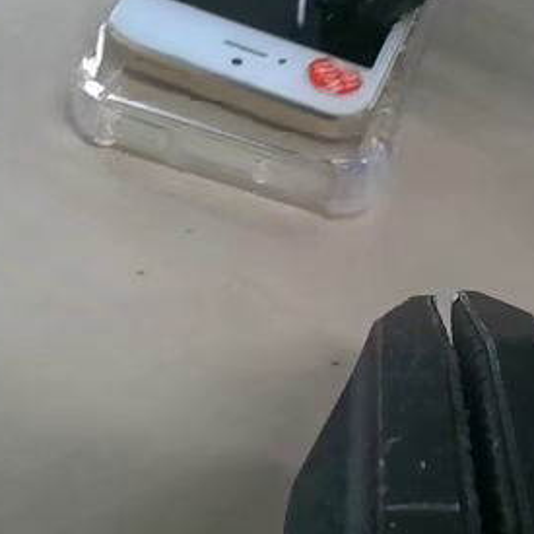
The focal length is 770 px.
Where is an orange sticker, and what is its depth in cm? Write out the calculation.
Position in the image: (333, 76)
Opposite edges: (308, 66), (357, 90)
Apparent size = √((357 - 308)² + (90 - 66)²) = 55 px
Physical size ≈ 1.1 cm
Distance = focal length × physical size / apparent size = 770 × 1.1 / 55 = 15.4 cm
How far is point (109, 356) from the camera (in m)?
0.11
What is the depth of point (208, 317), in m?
0.12
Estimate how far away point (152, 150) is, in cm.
13.8
